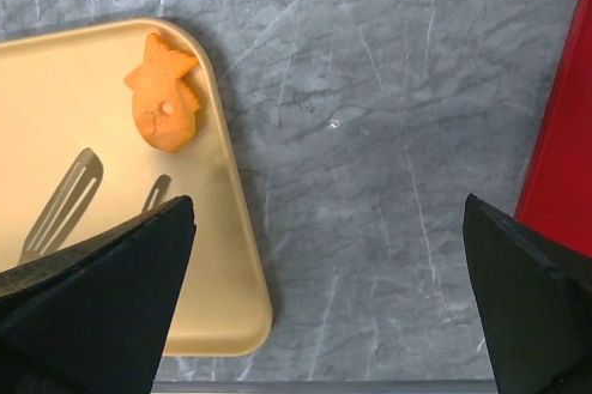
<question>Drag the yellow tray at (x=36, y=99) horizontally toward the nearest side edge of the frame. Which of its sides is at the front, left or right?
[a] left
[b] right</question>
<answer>a</answer>
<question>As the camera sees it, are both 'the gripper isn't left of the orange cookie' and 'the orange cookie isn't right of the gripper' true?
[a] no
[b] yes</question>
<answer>b</answer>
